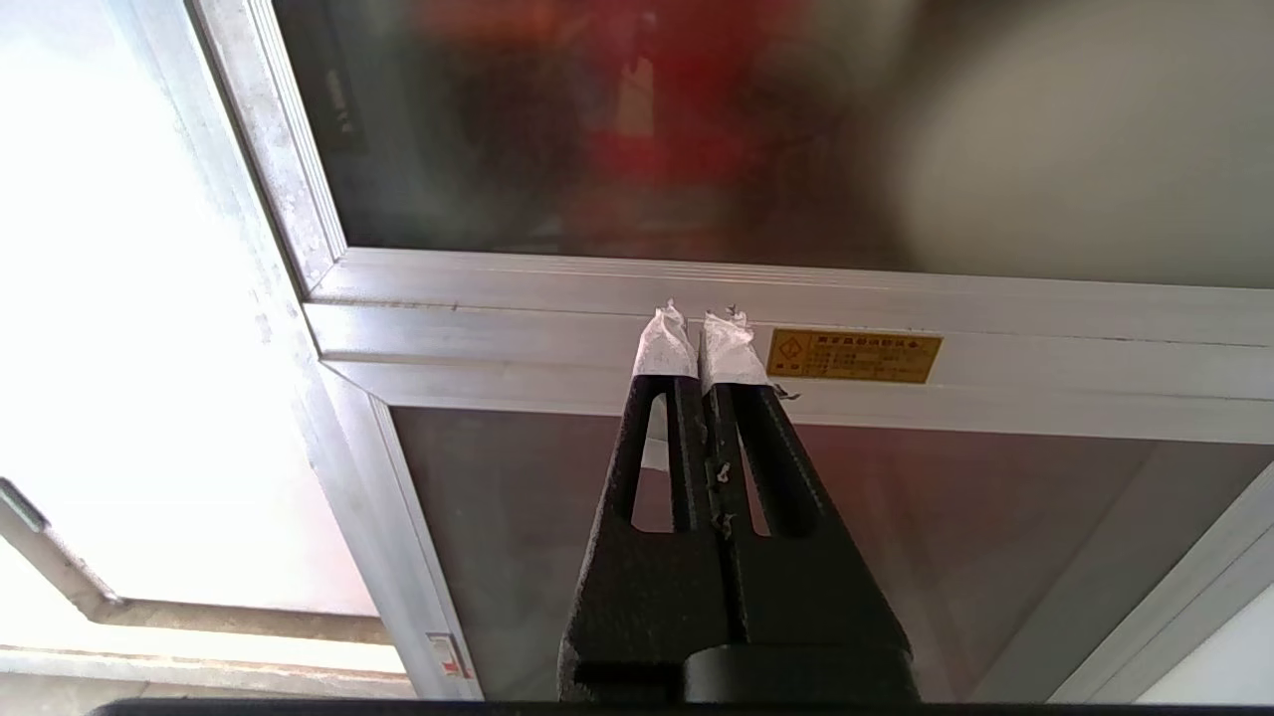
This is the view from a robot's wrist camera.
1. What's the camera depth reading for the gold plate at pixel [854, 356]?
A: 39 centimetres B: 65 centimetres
A
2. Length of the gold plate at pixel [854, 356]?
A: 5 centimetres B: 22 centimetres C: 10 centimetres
C
